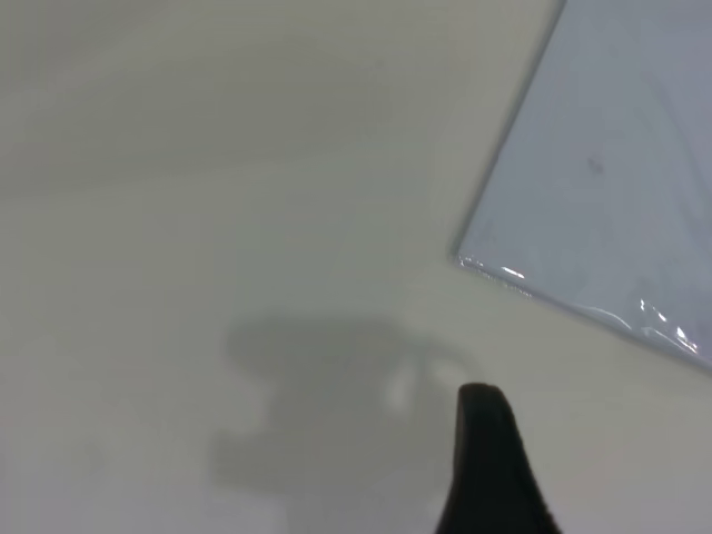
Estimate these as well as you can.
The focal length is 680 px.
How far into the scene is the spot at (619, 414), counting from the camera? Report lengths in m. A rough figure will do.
0.38 m
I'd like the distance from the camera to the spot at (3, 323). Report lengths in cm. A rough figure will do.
39 cm
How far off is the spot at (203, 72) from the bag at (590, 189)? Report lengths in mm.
242 mm
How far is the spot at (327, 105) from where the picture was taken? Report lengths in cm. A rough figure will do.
41 cm
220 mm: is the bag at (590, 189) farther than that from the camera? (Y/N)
Y
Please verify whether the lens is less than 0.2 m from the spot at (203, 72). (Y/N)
N
